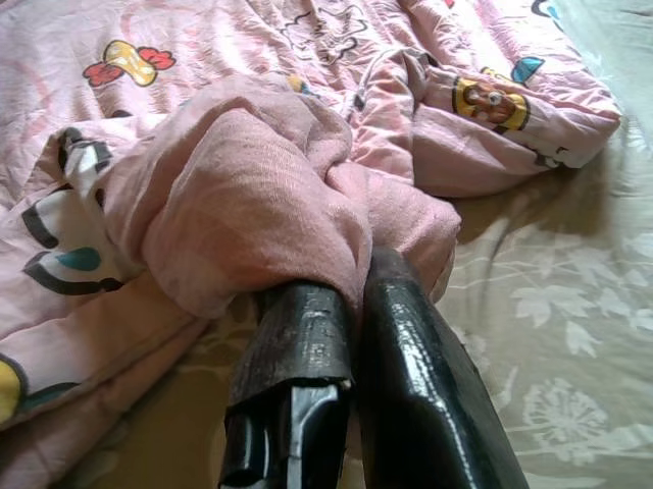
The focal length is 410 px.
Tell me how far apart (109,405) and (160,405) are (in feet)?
0.115

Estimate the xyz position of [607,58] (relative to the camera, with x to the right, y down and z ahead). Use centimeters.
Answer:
(43.3, -27.6, 61.3)

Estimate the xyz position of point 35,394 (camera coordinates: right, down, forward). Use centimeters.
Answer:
(-15.8, 8.5, 22.2)

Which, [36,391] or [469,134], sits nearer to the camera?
[36,391]

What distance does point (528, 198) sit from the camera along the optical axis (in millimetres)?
423

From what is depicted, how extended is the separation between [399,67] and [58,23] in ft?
1.368

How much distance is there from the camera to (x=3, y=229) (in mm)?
300

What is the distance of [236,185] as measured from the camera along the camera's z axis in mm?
81

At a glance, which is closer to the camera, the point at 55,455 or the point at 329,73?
the point at 55,455

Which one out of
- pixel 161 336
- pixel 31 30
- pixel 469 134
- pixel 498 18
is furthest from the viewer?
pixel 498 18

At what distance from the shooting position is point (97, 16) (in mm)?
514

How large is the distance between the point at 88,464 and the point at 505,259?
1.196 ft

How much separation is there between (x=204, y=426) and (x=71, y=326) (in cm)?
10.8

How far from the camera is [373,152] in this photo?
31.1 centimetres

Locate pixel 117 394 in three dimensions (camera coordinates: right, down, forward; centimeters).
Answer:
(-13.2, 9.9, 25.9)

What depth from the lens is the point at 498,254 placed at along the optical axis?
385 millimetres

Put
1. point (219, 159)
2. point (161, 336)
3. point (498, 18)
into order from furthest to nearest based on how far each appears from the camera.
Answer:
point (498, 18)
point (161, 336)
point (219, 159)

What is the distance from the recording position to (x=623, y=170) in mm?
463

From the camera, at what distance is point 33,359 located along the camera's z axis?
0.754 feet

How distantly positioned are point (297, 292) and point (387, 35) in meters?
0.604

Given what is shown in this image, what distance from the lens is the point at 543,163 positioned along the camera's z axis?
1.313ft

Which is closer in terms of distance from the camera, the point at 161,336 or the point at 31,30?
the point at 161,336

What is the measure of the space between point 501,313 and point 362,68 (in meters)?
0.335
